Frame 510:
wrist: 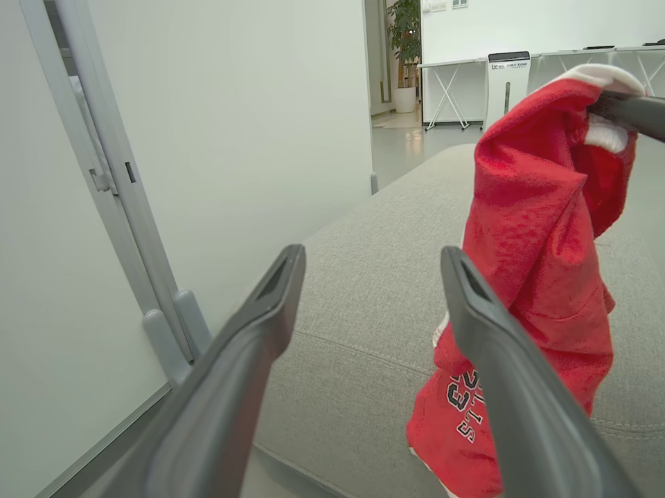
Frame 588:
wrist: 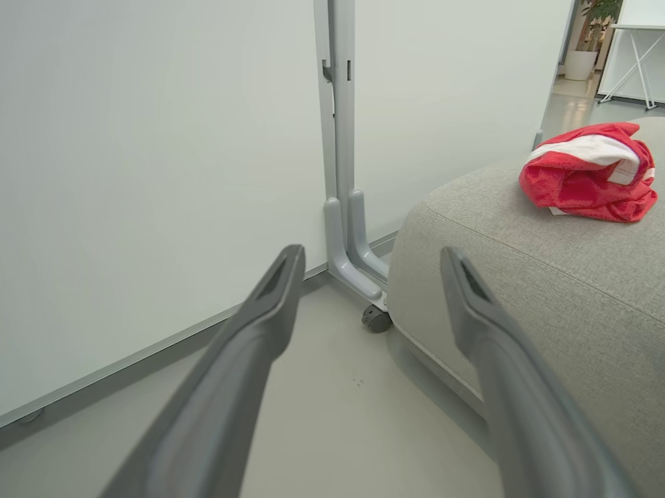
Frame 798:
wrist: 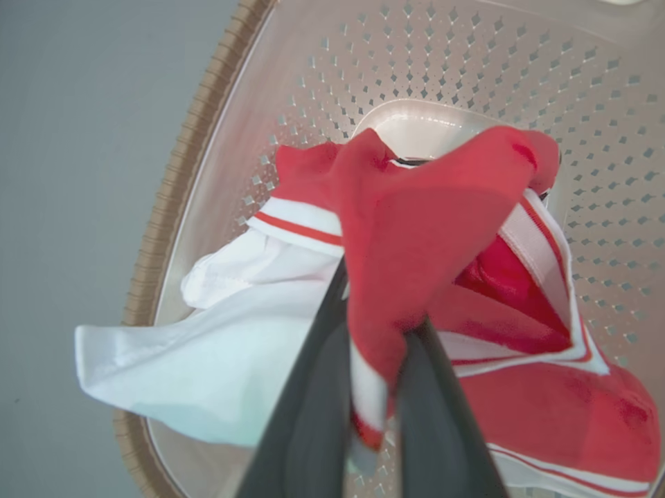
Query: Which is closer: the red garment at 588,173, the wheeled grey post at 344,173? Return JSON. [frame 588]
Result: {"answer": "red garment"}
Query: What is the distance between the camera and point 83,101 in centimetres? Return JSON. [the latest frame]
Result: {"answer_cm": 38.2}
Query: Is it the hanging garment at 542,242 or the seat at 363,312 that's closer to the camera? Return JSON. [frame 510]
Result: {"answer": "hanging garment"}
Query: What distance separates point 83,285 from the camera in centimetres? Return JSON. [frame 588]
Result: {"answer_cm": 50.6}
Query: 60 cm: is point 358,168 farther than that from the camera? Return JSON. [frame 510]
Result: {"answer": true}
